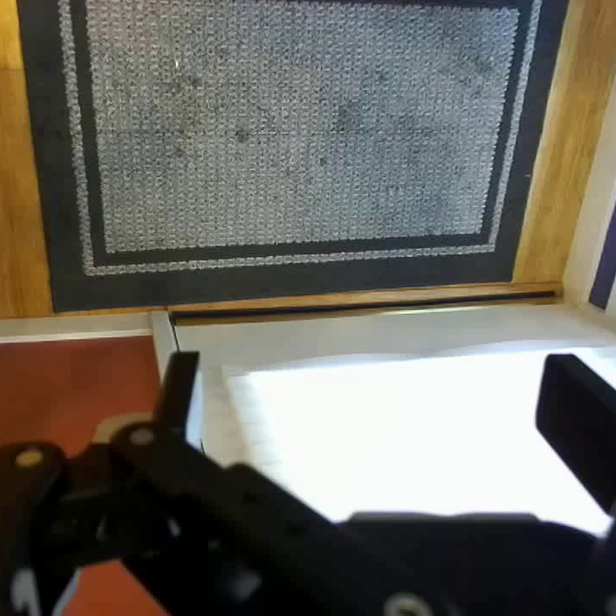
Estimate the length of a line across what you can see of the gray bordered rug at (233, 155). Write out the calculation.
Real span ≈ 114.8 cm
Opposite edges: (36, 155), (530, 155)
Span in pixels = 530 − 36 = 494 px
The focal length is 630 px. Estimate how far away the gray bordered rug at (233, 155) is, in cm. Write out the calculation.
Depth = focal length × real span ÷ span in pixels = 630 × 114.8 ÷ 494 = 146.4 cm
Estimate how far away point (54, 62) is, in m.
1.206
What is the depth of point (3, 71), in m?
1.193
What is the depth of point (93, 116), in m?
1.265
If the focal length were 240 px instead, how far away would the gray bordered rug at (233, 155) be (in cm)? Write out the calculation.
Depth = focal length × real span ÷ span in pixels = 240 × 114.8 ÷ 494 = 55.8 cm
